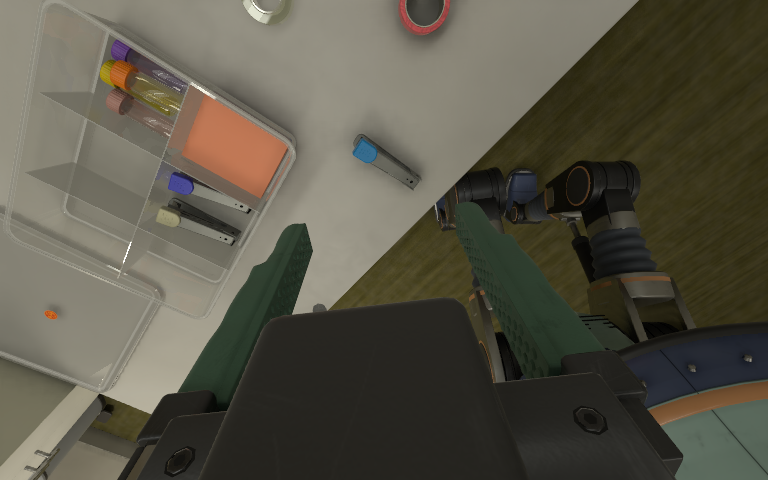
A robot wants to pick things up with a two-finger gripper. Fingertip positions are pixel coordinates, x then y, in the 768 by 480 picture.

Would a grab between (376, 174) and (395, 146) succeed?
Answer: Yes

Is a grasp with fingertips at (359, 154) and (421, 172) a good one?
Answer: No

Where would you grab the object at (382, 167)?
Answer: [[376, 174], [396, 147]]

